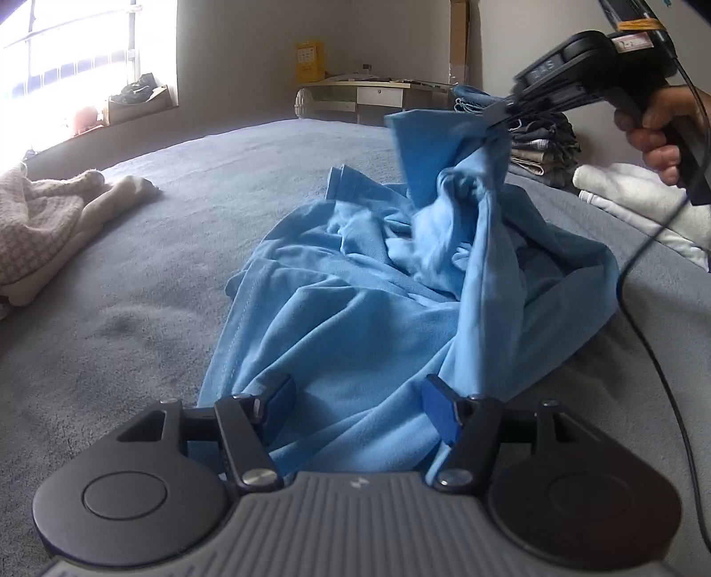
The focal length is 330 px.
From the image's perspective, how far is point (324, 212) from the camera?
0.310m

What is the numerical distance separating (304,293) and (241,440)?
0.411 ft

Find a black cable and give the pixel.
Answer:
(646, 342)

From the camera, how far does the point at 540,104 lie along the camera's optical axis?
18.3cm

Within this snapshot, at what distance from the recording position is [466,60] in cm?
140.3

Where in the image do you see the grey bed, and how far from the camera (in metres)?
(133, 311), 0.212 metres

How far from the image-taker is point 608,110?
1096mm

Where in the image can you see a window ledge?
(103, 128)

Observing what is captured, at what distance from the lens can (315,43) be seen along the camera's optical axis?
57.06 inches

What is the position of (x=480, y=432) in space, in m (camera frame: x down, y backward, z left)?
(0.033, -0.077, -0.032)

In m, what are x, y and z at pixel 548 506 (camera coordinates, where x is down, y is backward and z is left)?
(0.038, -0.046, -0.036)

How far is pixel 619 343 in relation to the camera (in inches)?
7.89

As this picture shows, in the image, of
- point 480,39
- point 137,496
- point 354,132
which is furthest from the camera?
point 480,39

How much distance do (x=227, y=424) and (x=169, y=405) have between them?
2.2 cm

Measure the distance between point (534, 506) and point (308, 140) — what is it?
803mm

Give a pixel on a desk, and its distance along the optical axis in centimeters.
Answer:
(369,96), 146.5 centimeters

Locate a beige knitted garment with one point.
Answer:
(40,218)

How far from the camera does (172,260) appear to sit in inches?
10.48

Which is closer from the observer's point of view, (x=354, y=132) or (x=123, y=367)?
(x=123, y=367)

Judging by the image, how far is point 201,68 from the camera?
1.263m

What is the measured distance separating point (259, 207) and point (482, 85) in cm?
176.2

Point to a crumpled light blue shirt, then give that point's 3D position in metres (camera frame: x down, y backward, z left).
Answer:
(356, 320), at (0.010, -0.188, 0.001)

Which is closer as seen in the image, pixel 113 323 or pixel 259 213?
pixel 113 323
